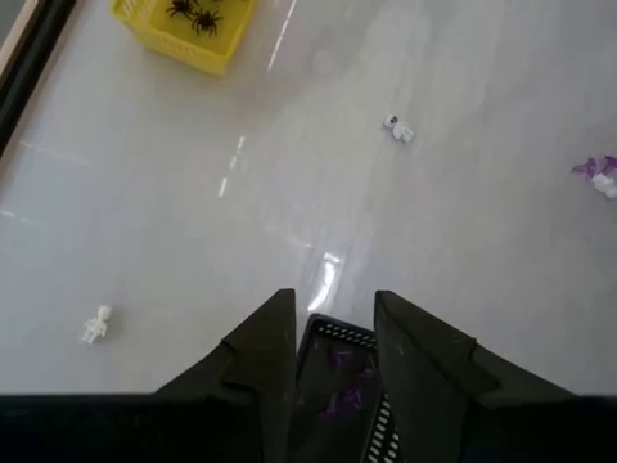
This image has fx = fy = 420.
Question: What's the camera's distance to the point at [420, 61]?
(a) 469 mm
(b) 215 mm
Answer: a

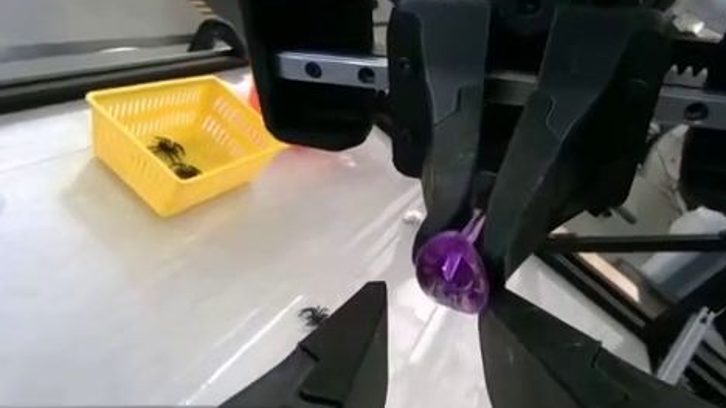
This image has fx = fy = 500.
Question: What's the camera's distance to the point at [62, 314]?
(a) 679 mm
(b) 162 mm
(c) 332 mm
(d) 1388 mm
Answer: c

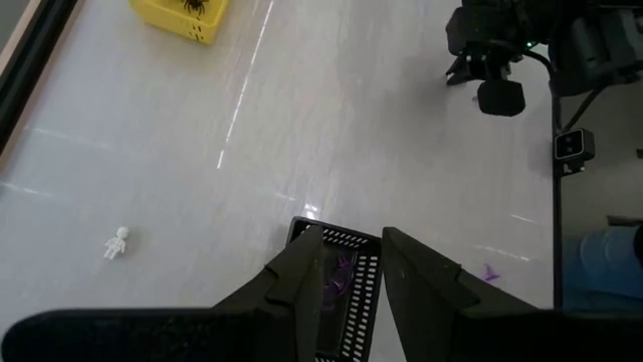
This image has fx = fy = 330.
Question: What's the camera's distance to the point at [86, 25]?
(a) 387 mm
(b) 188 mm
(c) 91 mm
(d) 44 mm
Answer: a

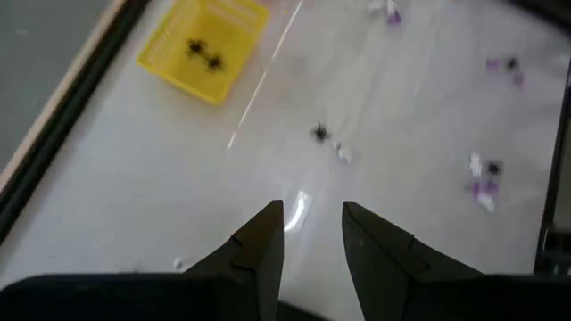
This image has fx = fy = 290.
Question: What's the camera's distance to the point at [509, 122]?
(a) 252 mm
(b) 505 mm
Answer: b

